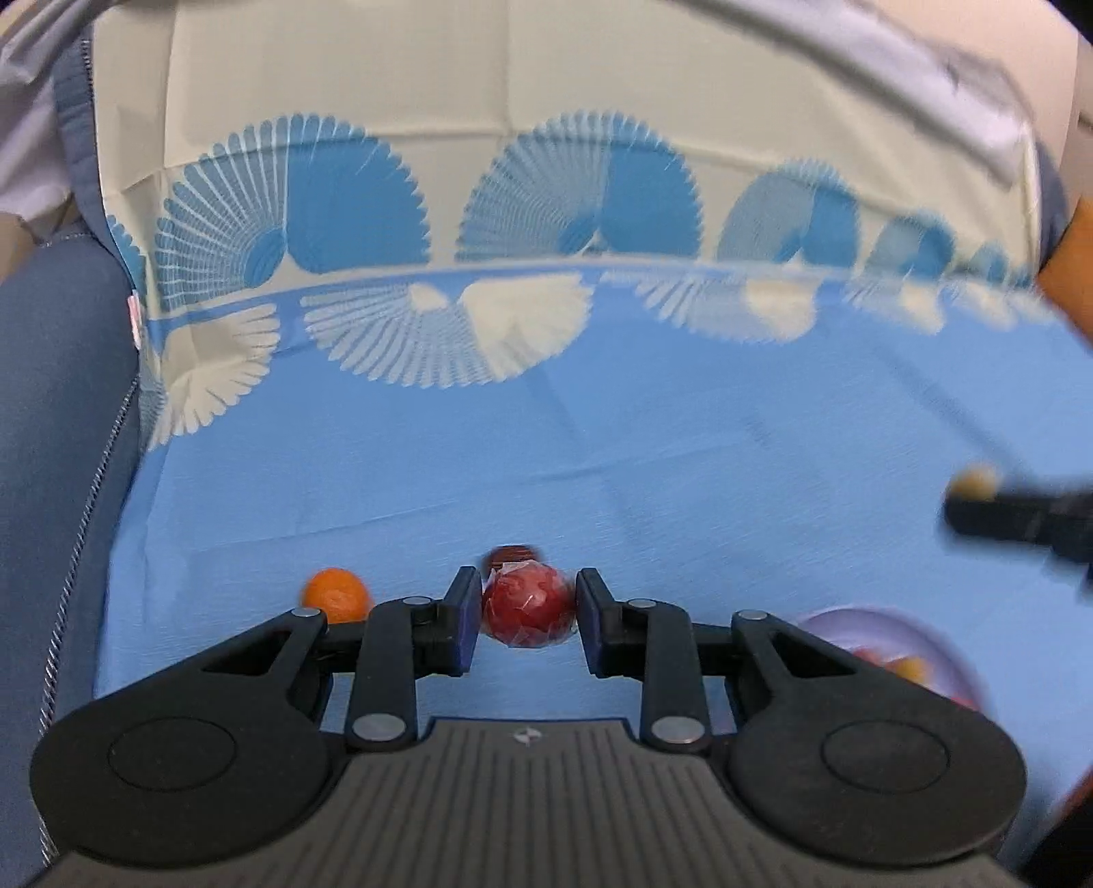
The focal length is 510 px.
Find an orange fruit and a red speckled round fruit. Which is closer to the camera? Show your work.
Orange fruit: pixel (335, 590), depth: about 23.7 cm
Red speckled round fruit: pixel (529, 605), depth: about 13.6 cm
Comparison: 13.6 < 23.7
Closer to the camera: red speckled round fruit
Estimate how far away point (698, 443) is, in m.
0.360
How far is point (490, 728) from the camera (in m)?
0.061
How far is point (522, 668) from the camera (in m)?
0.248
